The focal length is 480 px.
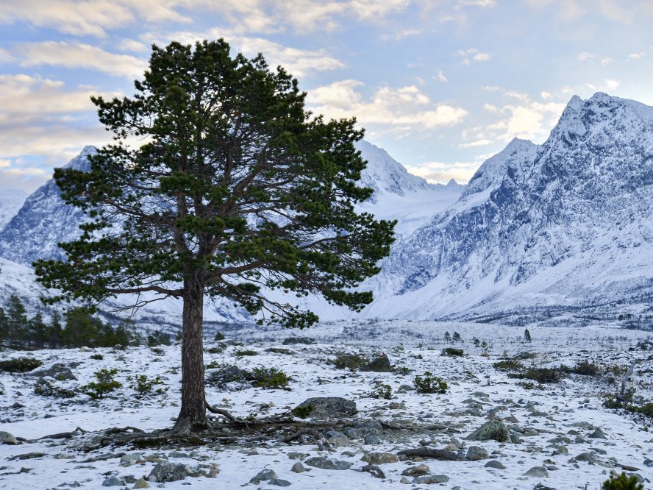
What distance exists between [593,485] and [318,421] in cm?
834

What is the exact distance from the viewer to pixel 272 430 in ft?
44.0

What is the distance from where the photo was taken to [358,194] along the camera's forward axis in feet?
46.5

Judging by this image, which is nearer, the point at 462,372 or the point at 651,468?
the point at 651,468

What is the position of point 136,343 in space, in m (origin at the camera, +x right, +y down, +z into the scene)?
(-18.01, 9.29, 45.28)

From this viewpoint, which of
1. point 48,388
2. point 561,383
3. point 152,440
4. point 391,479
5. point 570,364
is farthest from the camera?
point 570,364

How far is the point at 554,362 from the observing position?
38415mm

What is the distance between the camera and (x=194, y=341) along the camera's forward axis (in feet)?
44.0

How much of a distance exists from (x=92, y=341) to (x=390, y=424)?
161 feet

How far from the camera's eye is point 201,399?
1352 cm

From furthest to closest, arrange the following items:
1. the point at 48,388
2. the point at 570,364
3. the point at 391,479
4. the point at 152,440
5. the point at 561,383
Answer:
the point at 570,364 > the point at 561,383 > the point at 48,388 > the point at 152,440 > the point at 391,479

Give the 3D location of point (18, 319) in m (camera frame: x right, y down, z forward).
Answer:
(-43.22, 10.47, 67.01)

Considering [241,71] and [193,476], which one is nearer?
[193,476]

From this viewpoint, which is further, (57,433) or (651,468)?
(57,433)

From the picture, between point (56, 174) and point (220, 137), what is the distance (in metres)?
4.58

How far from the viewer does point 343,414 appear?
16.3m

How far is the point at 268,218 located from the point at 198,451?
23.9ft

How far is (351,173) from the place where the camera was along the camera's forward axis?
47.4 ft

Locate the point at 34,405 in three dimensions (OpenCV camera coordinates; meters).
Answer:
(-11.72, 6.42, 19.19)

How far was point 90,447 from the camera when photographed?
1201 cm

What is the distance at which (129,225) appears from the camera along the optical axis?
13859 millimetres

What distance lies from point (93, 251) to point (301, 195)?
5855 mm

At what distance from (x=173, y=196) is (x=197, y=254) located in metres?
2.06
